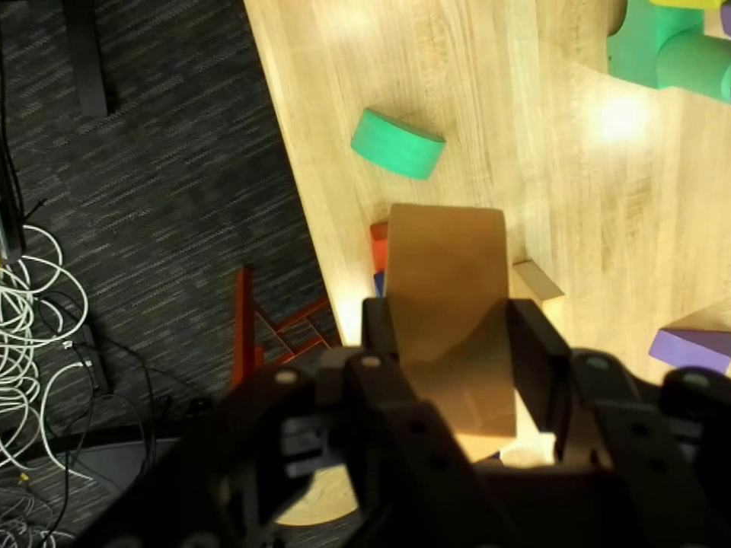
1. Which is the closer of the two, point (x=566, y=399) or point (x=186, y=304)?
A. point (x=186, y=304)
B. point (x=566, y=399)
B
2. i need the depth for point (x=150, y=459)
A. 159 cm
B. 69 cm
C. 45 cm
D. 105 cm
A
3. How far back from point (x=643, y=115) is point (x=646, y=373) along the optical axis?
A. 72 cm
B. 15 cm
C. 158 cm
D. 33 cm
B
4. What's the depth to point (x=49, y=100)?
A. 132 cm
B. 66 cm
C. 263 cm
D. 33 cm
A
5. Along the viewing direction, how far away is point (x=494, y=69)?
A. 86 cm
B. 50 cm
B
